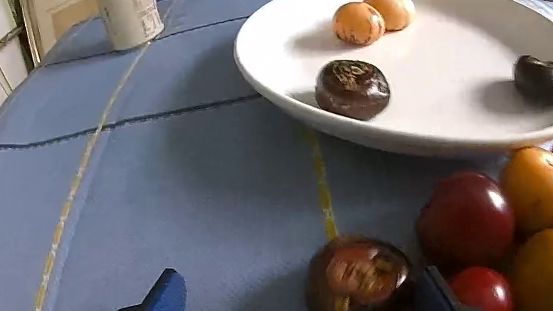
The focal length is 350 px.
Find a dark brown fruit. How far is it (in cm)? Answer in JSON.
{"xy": [348, 88], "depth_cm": 17.7}
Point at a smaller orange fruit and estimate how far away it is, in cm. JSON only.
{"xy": [552, 276], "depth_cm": 9.4}
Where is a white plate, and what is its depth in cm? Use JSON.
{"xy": [456, 100], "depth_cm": 19.8}
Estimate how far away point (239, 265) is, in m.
0.150
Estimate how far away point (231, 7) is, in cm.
37.6
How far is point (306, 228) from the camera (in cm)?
15.9
